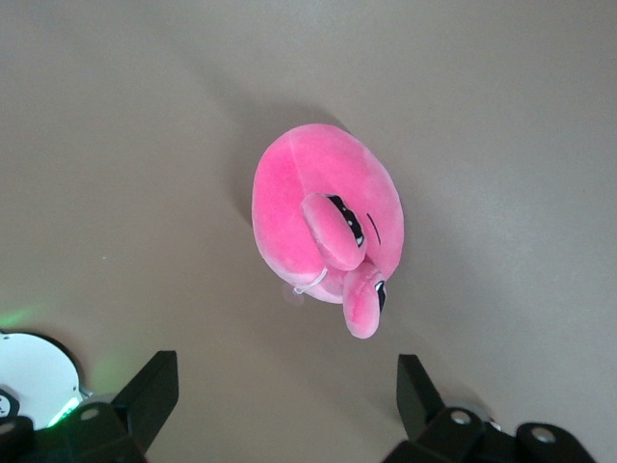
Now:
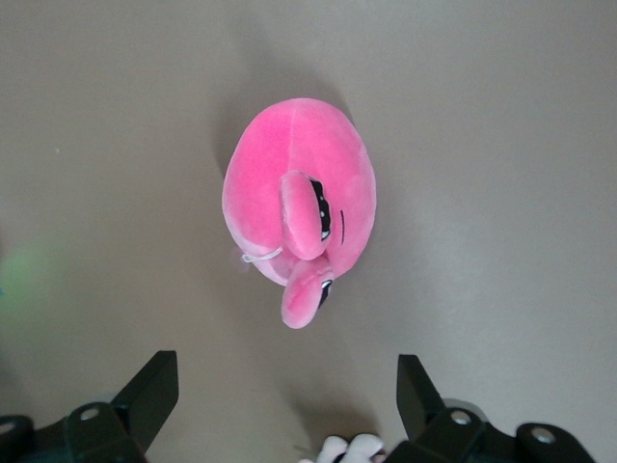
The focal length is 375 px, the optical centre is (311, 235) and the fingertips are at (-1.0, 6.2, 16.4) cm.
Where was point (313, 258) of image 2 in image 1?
[357, 266]
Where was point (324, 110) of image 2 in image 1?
[317, 130]
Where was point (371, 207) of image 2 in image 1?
[395, 200]
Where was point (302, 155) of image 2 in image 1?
[312, 178]
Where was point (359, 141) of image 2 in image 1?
[359, 145]
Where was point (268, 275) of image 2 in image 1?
[323, 298]
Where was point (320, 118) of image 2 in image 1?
[316, 139]
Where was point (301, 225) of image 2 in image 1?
[334, 239]
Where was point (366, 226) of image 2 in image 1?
[397, 219]
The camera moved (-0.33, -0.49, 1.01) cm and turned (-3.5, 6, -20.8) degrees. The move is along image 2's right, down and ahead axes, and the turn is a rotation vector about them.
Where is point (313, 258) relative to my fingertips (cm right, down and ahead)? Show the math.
Match in image 1: (357, 266)
Lens distortion: small
With the camera's turn undone = (357, 266) rotated by (3.5, -6, 20.8) degrees = (308, 251)
Shift in y = 251 - 258 = -7 px, too small to triangulate
Depth ≈ 29.4 cm
Right of the camera = (x - centre x) × depth / focal length = (313 - 311) × 29.4 / 375 = 0.2 cm
Down from the camera = (y - centre y) × depth / focal length = (258 - 235) × 29.4 / 375 = 1.8 cm
Offset = (right, down, depth) - fingertips = (0.2, 1.8, 29.4) - (-1.0, 6.2, 16.4) = (1.2, -4.4, 13.0) cm
Is that point where the fingertips would close? no
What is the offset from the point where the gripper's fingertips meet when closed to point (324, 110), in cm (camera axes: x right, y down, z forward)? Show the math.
Match in image 1: (317, 130)
Lens distortion: small
With the camera's turn undone = (317, 130) rotated by (3.5, -6, 20.8) degrees = (320, 108)
Shift in x = 320 - 324 = -4 px, too small to triangulate
Depth ≈ 32.5 cm
Right of the camera = (x - centre x) × depth / focal length = (324 - 311) × 32.5 / 375 = 1.1 cm
Down from the camera = (y - centre y) × depth / focal length = (110 - 235) × 32.5 / 375 = -10.8 cm
Offset = (right, down, depth) - fingertips = (1.1, -10.8, 32.5) - (-1.0, 6.2, 16.4) = (2.1, -17.0, 16.1) cm
Is that point where the fingertips would close? no
